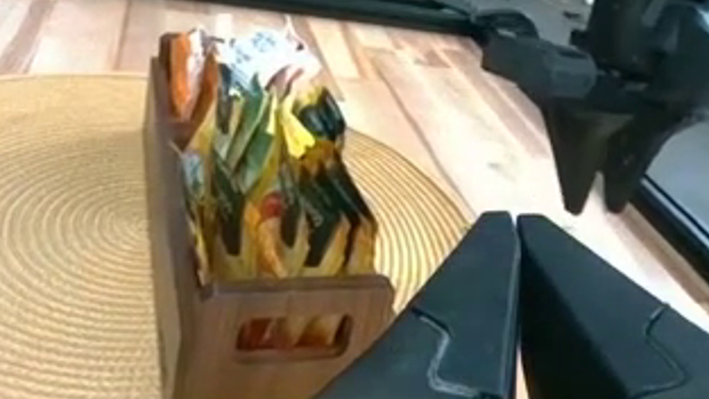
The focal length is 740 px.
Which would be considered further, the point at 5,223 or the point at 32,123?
the point at 32,123

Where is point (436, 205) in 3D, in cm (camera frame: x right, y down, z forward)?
(5.2, 0.3, 46.1)

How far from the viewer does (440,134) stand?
55.8 cm

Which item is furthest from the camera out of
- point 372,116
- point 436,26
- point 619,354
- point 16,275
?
point 436,26

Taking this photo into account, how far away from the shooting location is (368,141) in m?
0.522

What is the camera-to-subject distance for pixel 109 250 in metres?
0.370

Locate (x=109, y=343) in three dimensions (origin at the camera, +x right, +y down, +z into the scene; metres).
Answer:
(-0.097, 0.057, 0.319)

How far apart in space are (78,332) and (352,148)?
232 millimetres

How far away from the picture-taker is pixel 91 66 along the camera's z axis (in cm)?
54.5

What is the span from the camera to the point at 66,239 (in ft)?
1.220

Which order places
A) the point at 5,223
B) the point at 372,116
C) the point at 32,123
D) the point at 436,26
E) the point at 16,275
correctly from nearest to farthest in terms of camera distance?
the point at 16,275 → the point at 5,223 → the point at 32,123 → the point at 372,116 → the point at 436,26

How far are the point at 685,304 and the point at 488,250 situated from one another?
37.4 cm

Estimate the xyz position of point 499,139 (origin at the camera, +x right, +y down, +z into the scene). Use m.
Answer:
(0.115, -0.047, 0.571)

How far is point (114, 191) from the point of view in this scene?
41.4 cm

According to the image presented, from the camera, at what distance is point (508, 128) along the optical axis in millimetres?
592

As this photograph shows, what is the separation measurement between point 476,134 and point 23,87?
315 millimetres

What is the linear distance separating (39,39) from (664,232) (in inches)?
18.48

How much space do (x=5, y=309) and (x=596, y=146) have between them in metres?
0.294

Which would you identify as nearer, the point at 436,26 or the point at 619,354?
the point at 619,354

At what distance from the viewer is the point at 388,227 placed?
1.407 feet

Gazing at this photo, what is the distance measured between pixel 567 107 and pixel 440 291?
31.1cm

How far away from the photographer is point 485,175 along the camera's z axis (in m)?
0.511

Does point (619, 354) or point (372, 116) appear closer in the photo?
point (619, 354)
